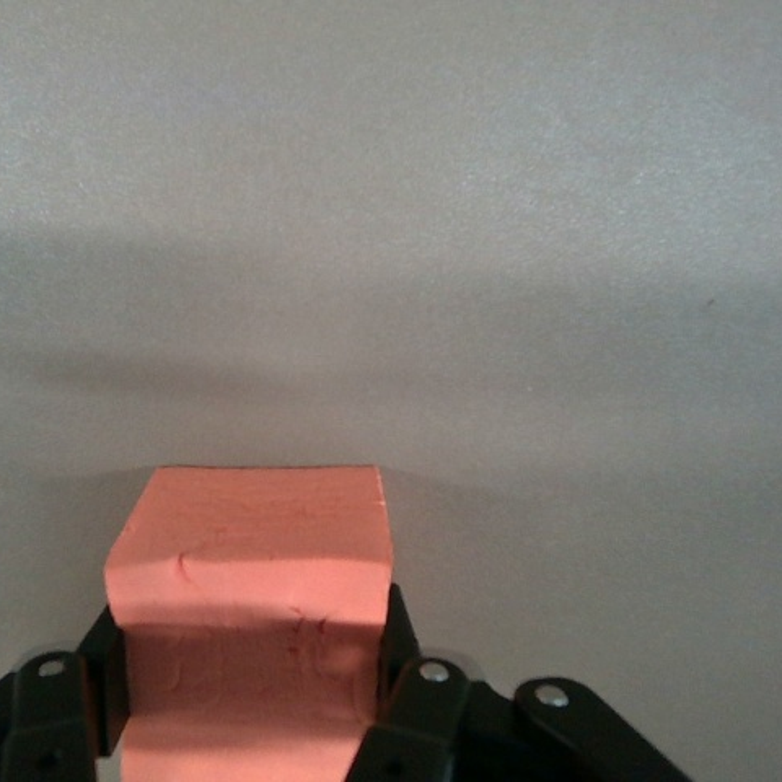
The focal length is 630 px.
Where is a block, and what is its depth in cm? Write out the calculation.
Position in the image: (250, 577)
Edge pixels: (118, 623), (383, 623)
Size in pixels = 383 − 118 = 265 px
Physical size ≈ 5.6 cm
Distance = focal length × physical size ÷ size in pixels = 630 × 5.6 ÷ 265 = 13.3 cm
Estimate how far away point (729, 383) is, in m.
0.17
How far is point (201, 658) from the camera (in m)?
0.13
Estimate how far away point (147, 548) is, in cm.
13.5
